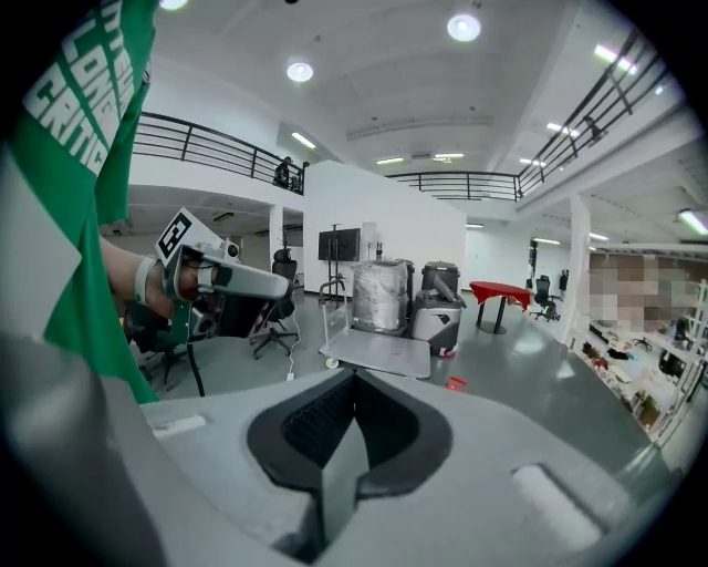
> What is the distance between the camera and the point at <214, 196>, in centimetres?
262.6 centimetres
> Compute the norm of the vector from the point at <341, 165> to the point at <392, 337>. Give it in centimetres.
407.7 centimetres
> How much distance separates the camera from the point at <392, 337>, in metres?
1.980 metres
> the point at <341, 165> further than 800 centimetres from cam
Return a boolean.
false
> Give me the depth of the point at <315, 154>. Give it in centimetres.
595.4 centimetres
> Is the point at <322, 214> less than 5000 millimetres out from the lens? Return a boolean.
true
